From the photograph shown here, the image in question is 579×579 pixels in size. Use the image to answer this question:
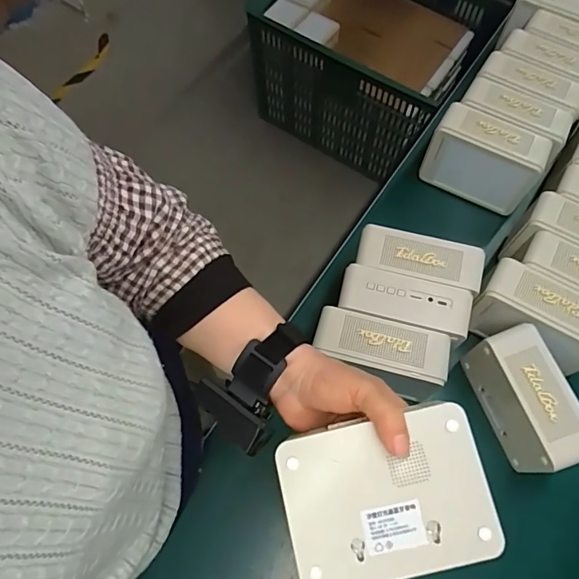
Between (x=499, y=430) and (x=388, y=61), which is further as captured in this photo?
(x=388, y=61)

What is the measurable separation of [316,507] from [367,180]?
55.13 inches

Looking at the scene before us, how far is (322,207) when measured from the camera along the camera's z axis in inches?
70.09

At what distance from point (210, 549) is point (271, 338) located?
28.9 centimetres

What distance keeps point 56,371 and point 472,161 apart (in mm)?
538

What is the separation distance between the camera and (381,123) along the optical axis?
1.36 metres

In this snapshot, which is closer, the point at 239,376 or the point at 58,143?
the point at 58,143

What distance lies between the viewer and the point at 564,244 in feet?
1.63

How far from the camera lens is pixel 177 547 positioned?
0.49 m

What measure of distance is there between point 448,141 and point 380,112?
0.83 metres

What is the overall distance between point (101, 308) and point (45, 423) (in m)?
0.06

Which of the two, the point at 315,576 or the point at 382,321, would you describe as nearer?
the point at 315,576

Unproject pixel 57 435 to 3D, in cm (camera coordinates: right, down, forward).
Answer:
(-11.5, 7.3, 23.2)

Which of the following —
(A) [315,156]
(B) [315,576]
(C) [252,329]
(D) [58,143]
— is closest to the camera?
(D) [58,143]

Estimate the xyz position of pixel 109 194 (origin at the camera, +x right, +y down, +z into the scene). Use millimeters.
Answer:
(-115, -62, 301)

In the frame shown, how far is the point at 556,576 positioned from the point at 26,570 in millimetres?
503

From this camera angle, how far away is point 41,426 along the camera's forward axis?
22.4 centimetres

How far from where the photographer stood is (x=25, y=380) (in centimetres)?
21.5

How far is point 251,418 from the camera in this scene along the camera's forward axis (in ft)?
1.16

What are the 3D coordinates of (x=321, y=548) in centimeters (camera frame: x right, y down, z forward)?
(2.2, 17.4, 30.4)

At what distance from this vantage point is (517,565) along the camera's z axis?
0.47 m

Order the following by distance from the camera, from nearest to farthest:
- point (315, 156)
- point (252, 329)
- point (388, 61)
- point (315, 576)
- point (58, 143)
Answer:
point (58, 143) → point (315, 576) → point (252, 329) → point (388, 61) → point (315, 156)

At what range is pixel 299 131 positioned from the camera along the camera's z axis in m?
1.62
